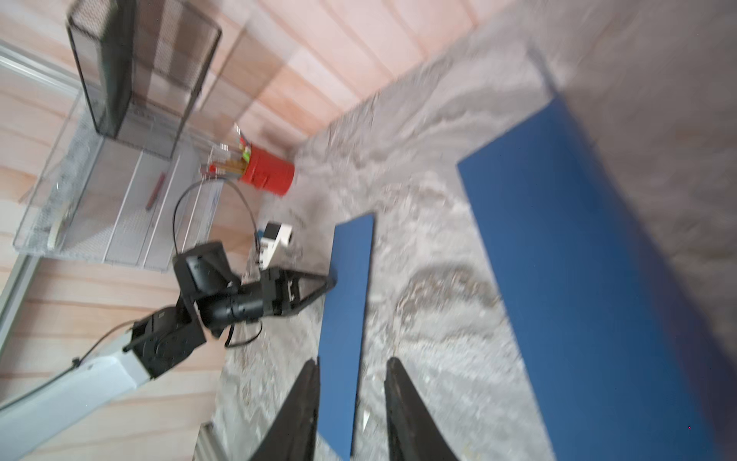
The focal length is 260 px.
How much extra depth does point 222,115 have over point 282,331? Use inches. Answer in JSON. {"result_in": 5.3}
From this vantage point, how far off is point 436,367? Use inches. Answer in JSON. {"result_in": 10.8}
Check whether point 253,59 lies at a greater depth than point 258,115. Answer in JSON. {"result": false}
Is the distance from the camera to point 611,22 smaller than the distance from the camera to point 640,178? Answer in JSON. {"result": false}
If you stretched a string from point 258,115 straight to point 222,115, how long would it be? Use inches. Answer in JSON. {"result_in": 4.2}
